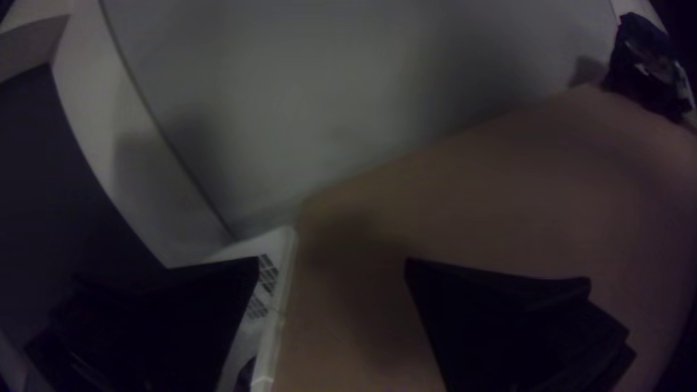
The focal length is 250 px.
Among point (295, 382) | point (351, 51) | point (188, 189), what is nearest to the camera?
point (295, 382)

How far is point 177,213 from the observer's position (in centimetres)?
86.1

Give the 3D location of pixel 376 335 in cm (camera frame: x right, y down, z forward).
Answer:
(4.8, 14.2, 23.6)

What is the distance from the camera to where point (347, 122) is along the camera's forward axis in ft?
2.099

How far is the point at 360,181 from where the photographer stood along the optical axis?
543 millimetres

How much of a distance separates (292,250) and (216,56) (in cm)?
55.9

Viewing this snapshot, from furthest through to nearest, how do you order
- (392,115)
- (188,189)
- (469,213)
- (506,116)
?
(188,189) → (392,115) → (506,116) → (469,213)

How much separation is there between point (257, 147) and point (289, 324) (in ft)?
1.745

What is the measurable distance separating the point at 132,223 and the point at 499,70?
157.0 centimetres

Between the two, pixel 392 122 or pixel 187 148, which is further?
pixel 187 148

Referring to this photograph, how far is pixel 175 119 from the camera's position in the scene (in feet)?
2.170

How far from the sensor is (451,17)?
0.459 metres

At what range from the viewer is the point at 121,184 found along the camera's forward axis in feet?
2.690

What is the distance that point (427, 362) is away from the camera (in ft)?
0.602

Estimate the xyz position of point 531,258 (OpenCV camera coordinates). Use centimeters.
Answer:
(21.8, 6.3, 20.2)

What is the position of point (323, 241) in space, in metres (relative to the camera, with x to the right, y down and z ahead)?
(-0.013, 0.069, 0.425)

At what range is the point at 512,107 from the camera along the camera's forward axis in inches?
21.95

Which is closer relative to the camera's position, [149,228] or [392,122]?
[392,122]

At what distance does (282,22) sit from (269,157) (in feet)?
1.268

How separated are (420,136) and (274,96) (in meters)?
0.409

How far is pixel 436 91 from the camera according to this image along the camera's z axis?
571 mm

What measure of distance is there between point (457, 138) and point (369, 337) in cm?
44.8

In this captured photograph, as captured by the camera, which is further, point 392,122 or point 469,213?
point 392,122
